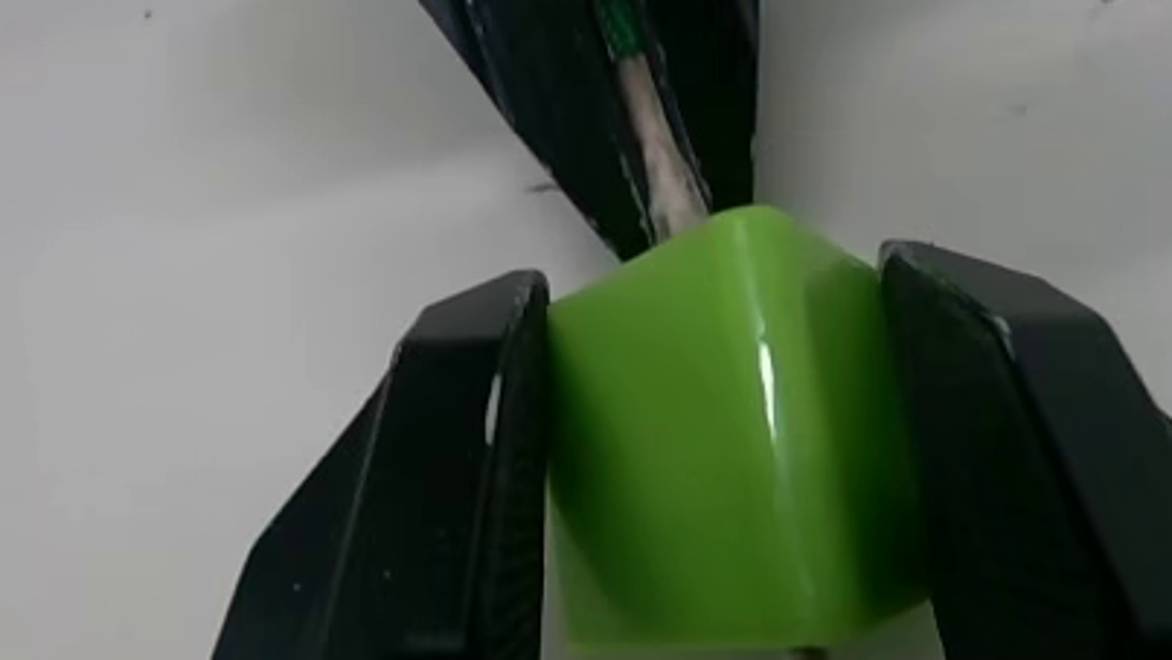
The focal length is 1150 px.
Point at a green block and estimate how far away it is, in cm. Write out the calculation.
Pixel: (734, 484)
Endpoints: (713, 219), (746, 645)
Size in pixels = √((746 − 713)² + (645 − 219)²) = 427 px
True size ≈ 3.0 cm
Depth = focal length × true size ÷ size in pixels = 1150 × 3.0 ÷ 427 = 8.1 cm
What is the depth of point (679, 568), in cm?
8.2
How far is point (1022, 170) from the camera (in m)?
0.10
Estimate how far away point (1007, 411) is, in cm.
7.0
